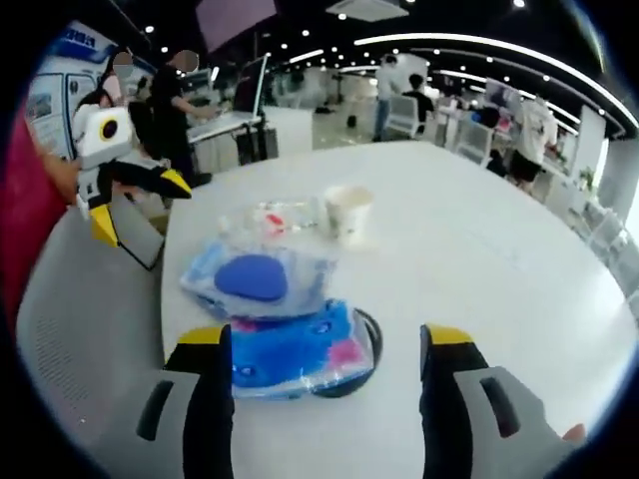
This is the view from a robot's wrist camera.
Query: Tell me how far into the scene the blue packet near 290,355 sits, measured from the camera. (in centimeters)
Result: Around 15.9 cm.
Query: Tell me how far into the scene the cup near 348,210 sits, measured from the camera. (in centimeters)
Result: Around 29.1 cm.
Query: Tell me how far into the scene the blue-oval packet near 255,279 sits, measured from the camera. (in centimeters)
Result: Around 26.3 cm.
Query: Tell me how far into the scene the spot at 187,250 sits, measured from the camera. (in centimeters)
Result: Around 32.7 cm.
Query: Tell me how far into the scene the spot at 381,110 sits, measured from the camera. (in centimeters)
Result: Around 302.9 cm.
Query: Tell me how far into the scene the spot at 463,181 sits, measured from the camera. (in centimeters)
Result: Around 58.6 cm.
